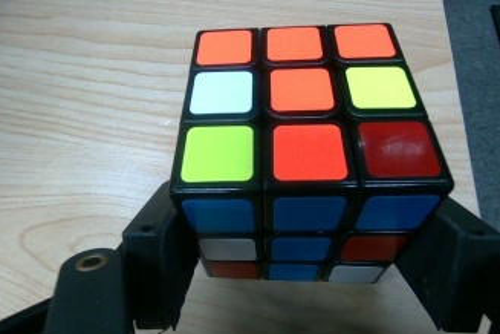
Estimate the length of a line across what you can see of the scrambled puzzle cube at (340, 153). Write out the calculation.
Physical span ≈ 5.0 cm
Edge pixels: (176, 153), (441, 153)
Span in pixels = 441 - 176 = 265 px
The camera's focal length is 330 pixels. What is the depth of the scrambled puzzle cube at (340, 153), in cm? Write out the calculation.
Depth = focal length · physical span / span in pixels = 330 · 5.0 / 265 = 6.2 cm
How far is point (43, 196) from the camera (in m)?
0.14
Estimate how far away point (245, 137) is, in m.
0.06
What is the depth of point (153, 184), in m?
0.14
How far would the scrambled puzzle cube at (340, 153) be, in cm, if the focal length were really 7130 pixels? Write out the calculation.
Depth = focal length · physical span / span in pixels = 7130 · 5.0 / 265 = 134.5 cm
